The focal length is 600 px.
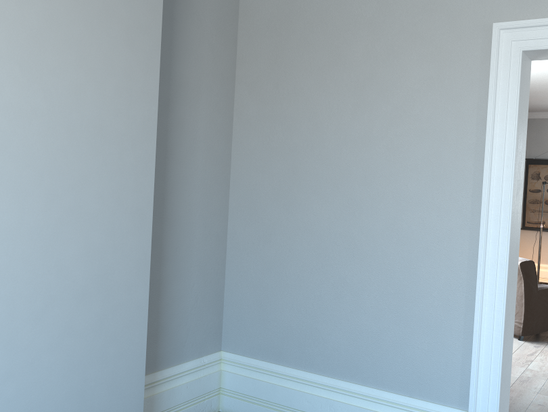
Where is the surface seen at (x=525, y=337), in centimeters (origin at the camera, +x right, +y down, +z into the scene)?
(251, 131, 594)

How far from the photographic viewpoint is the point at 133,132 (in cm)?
264

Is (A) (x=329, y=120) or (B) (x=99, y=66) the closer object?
(B) (x=99, y=66)

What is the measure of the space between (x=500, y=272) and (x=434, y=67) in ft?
3.45

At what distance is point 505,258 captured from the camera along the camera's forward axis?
276cm

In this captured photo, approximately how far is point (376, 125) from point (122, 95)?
1311mm

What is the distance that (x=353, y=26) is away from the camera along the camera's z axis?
321 centimetres

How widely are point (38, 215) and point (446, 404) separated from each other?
207cm

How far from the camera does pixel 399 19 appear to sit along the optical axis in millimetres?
3060

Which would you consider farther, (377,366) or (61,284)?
(377,366)

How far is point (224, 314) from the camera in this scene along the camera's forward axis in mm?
3699

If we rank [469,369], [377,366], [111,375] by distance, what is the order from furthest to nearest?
1. [377,366]
2. [469,369]
3. [111,375]

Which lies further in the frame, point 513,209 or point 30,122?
point 513,209

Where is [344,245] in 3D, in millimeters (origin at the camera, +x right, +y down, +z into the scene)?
(380, 214, 3242)

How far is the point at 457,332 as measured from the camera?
290cm

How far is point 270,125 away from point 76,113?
4.46 ft

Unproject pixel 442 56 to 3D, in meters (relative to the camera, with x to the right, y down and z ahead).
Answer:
(0.84, -0.74, 2.94)

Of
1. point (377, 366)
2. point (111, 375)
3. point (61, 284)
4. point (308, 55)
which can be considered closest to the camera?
point (61, 284)

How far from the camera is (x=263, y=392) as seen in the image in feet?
11.4

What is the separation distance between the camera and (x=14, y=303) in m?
2.22

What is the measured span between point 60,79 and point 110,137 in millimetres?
323

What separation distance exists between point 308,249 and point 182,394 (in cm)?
107

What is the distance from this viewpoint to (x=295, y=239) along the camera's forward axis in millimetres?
3415
